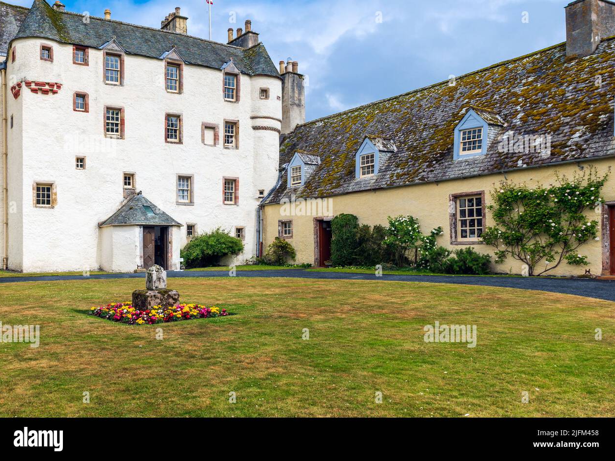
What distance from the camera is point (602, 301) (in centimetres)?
1239

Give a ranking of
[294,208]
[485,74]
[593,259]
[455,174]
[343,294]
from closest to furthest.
1. [343,294]
2. [593,259]
3. [455,174]
4. [485,74]
5. [294,208]

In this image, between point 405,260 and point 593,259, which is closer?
point 593,259

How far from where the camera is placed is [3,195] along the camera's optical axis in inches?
1177

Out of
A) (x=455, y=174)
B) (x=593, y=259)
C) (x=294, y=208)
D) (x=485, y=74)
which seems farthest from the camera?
(x=294, y=208)

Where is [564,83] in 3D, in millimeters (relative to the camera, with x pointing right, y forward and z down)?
(10532, 22336, -6046)

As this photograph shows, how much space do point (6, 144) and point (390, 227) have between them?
71.0 feet

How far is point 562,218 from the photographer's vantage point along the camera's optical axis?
768 inches

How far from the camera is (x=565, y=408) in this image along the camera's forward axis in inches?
213

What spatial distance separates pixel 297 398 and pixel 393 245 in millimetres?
19790

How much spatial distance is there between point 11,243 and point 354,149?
19350 millimetres

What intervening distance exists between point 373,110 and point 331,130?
127 inches

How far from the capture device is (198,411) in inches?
210

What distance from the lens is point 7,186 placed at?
98.3ft

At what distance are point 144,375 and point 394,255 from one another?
1981cm

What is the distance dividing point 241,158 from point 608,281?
2335cm

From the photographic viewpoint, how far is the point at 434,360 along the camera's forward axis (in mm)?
7297

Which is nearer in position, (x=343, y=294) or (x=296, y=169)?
(x=343, y=294)

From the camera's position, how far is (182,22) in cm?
3654

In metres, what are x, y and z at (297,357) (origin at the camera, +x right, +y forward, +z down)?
(-0.13, 7.51, 1.75)

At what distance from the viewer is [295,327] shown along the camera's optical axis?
9.80 m

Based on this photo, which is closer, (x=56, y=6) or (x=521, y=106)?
(x=521, y=106)

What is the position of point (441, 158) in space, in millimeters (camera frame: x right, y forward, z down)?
(5951, 24263, -3204)
